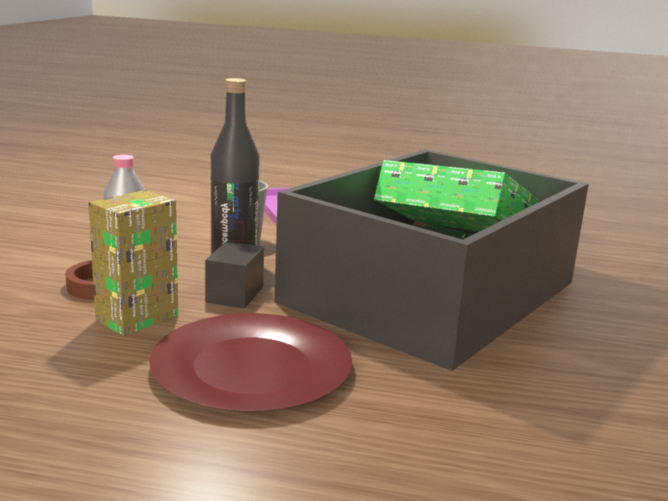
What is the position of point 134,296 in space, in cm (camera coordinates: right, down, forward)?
(-26.2, 6.1, 101.6)

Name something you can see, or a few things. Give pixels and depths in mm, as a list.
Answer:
- box (234, 274): 1104 mm

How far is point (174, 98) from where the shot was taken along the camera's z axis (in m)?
2.70

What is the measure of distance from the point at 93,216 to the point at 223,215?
0.25 m

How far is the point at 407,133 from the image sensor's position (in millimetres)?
2348

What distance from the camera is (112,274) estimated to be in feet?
3.29

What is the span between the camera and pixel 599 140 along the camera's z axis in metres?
2.40

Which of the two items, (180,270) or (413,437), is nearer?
(413,437)

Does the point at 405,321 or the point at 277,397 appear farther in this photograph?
the point at 405,321

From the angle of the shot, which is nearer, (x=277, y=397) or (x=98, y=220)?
(x=277, y=397)

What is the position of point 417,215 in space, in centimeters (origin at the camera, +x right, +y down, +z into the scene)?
(14.0, -5.8, 130.2)

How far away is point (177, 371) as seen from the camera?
3.019 ft

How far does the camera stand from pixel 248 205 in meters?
1.21

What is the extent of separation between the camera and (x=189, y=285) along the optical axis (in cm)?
118.9

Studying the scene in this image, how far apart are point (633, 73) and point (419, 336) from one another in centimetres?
363.4

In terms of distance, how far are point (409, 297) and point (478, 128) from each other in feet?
5.25

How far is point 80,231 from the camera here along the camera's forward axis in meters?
1.39

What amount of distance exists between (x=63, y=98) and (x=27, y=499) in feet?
6.88
